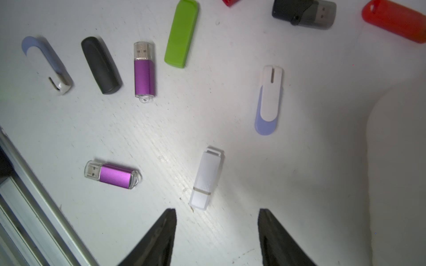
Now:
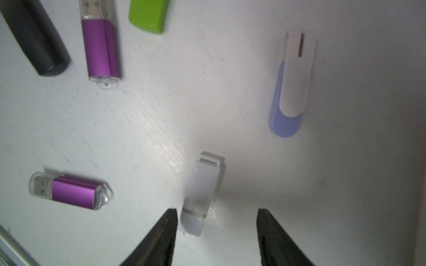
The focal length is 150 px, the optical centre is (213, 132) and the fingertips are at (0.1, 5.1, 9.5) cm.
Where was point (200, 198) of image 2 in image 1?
[206, 180]
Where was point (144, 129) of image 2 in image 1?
[168, 130]
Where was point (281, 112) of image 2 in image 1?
[261, 118]
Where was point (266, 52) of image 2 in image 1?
[250, 79]
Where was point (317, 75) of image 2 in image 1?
[285, 94]
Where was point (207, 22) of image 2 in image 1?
[213, 61]
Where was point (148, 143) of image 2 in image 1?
[170, 140]
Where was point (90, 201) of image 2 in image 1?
[126, 182]
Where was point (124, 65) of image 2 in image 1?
[158, 87]
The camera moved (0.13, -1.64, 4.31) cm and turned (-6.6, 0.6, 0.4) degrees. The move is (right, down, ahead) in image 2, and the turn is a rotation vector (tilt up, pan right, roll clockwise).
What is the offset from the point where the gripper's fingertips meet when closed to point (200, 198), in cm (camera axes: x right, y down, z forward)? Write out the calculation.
Same point in image 1: (206, 180)
Lens distortion: small
With the camera's turn undone = (206, 180) rotated by (6.6, -0.6, -0.4) degrees = (205, 162)
Disparity in y = 162 - 198 = -36 px
Pixels from centre = 162 - 132 = 30 px
Depth = (focal length * move down - pixels from centre * move ahead) / disparity = (150 * (-1.64) - 30 * 4.31) / (-36) = (-246 - 129.3) / (-36) = -375.3 / (-36) = 10.4 cm
Right of the camera: about -0.9 cm
Down from the camera: about 4.3 cm
Offset = (right, down, depth) - fingertips = (-0.9, 4.3, 10.4) - (0.1, 5.1, 9.5) = (-1.0, -0.8, 0.9) cm
Between the fingers? maybe
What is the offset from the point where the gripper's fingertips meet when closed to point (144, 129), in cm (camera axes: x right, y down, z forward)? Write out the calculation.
Same point in image 1: (168, 130)
Lens distortion: small
With the camera's turn undone = (168, 130) rotated by (6.6, -0.6, -0.4) degrees = (166, 113)
Disparity in x = 166 - 144 = 22 px
Pixels from centre = 166 - 213 = -47 px
Depth = (focal length * move right - pixels from centre * move ahead) / disparity = (150 * 0.13 - (-47) * 4.31) / 22 = (19.5 - (-202.57)) / 22 = 222.07 / 22 = 10.1 cm
Right of the camera = (x - centre x) * depth / focal length = (144 - 213) * 10.1 / 150 = -4.6 cm
Down from the camera = (y - centre y) * depth / focal length = (129 - 132) * 10.1 / 150 = -0.2 cm
Offset = (right, down, depth) - fingertips = (-4.6, -0.2, 10.1) - (0.1, 5.1, 9.5) = (-4.7, -5.3, 0.6) cm
Between the fingers? no
